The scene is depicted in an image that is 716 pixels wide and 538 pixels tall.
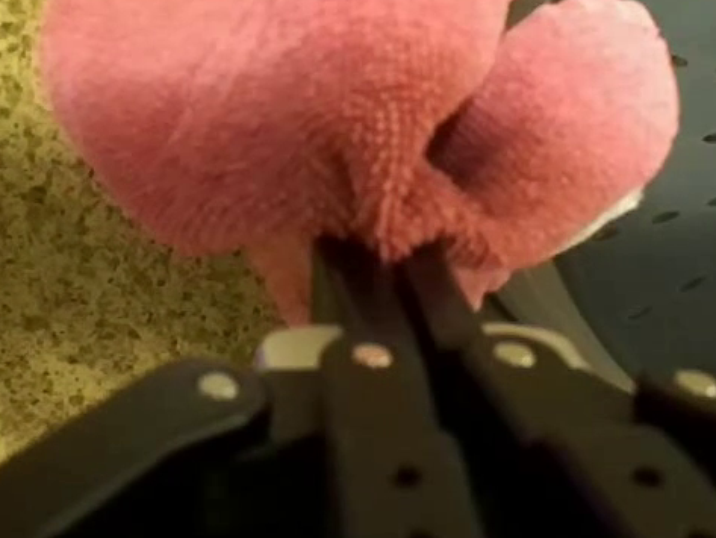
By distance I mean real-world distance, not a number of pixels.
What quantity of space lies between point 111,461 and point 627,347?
22.5 cm

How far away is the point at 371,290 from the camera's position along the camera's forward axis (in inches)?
5.96

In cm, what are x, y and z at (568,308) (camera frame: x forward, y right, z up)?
(31.4, 5.6, -1.0)

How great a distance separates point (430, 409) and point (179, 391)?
0.086ft

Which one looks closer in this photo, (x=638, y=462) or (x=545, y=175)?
(x=638, y=462)

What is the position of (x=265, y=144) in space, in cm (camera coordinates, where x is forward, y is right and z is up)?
(15.7, -1.3, 1.8)

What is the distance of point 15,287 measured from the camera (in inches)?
15.10

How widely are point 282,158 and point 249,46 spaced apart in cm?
1.7

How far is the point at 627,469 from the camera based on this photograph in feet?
0.35

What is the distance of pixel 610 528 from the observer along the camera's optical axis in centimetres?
9.9

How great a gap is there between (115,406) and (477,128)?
0.241 feet

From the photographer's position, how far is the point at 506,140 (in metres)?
0.16

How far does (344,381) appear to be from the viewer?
4.88 inches

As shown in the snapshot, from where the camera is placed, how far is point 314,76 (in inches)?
5.92

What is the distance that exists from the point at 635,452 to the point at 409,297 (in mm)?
54

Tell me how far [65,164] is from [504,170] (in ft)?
0.77

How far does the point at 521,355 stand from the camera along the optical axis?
13.5cm

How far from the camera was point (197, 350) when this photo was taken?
39.7 centimetres

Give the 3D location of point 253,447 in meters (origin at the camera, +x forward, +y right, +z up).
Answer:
(0.121, -0.011, -0.019)
